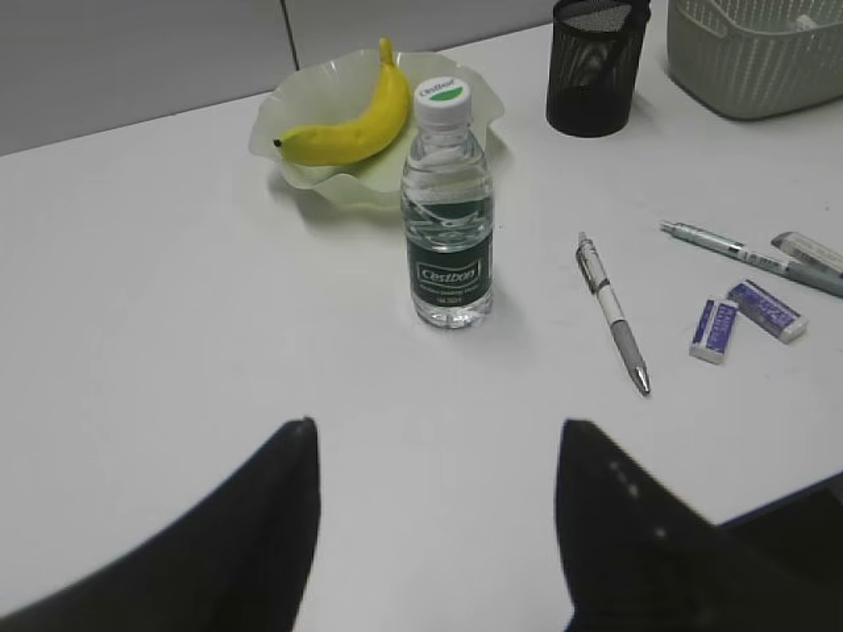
forward reach from the gripper tips to the silver pen at (586,253) (cm): 37.2
the banana at (314,145) separation from fingertips (cm): 44.0
the blue-and-white eraser at (759,306) lateral displacement relative to the gripper (cm; use signs: + is left): -22.2
the silver pen at (586,253) lateral displacement relative to the gripper (cm; use signs: + is left): -12.0
